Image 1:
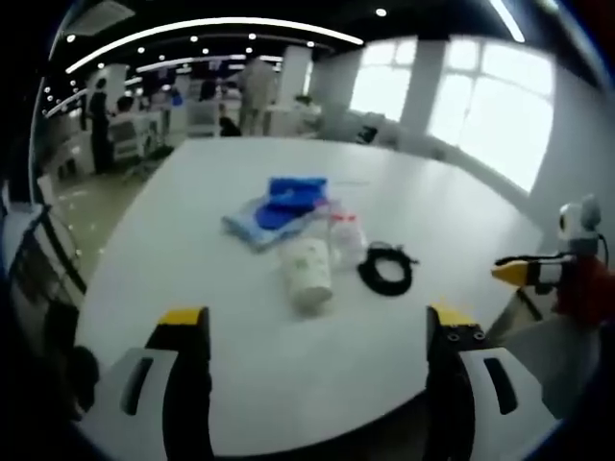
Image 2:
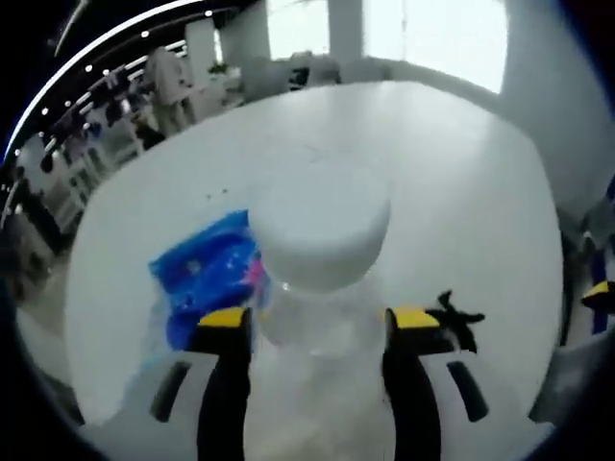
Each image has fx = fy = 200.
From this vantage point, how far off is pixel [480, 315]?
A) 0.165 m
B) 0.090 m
A
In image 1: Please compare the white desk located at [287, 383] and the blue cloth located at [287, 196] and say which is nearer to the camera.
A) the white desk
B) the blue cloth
A
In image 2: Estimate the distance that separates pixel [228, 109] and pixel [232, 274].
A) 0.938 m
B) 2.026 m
B
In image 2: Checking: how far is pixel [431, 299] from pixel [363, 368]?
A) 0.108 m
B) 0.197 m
A
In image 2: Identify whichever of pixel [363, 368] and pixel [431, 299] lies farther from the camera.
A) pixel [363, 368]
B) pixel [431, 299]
B
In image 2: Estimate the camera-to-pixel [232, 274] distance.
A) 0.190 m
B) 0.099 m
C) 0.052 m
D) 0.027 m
A
